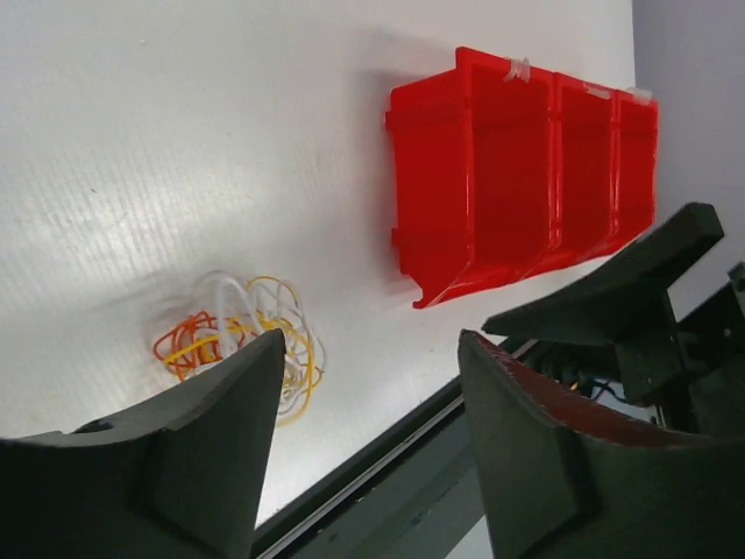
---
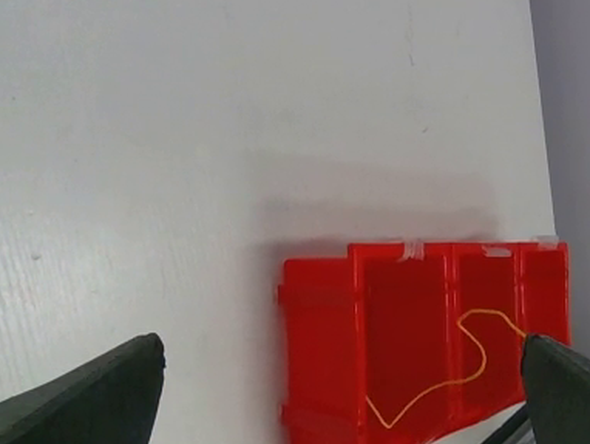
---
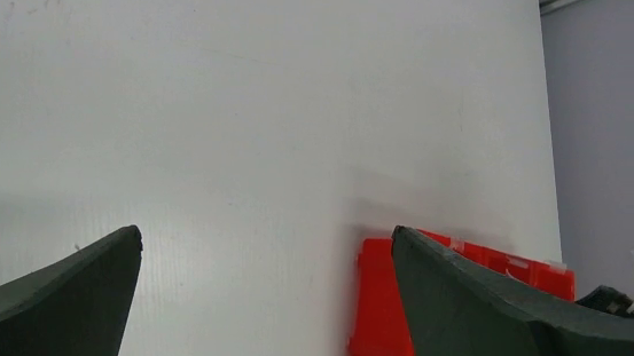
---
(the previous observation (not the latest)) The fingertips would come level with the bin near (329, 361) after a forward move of 140mm.
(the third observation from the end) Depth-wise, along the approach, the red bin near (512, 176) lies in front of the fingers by 248mm.
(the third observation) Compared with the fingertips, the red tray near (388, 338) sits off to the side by 118mm right.
